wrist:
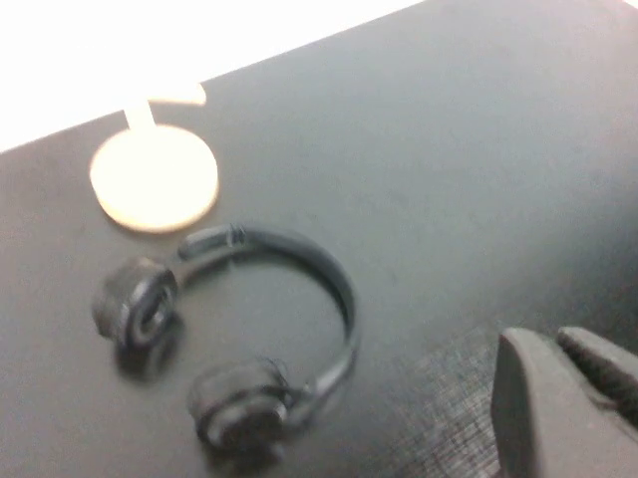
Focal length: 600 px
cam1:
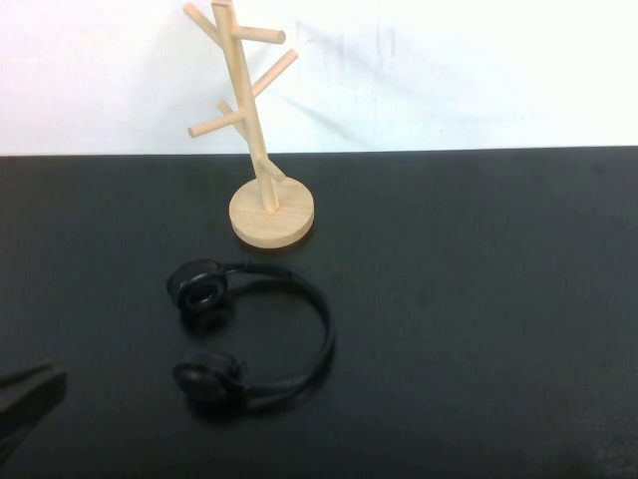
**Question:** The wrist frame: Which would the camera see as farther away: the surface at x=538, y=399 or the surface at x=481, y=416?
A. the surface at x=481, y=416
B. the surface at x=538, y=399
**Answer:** A

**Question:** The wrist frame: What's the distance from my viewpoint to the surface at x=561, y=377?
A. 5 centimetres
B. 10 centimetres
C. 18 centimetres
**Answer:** B

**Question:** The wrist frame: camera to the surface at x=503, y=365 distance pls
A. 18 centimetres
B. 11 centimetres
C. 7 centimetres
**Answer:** B

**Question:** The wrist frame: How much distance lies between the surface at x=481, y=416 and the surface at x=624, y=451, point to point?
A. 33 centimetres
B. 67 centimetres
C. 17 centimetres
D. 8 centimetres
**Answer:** A

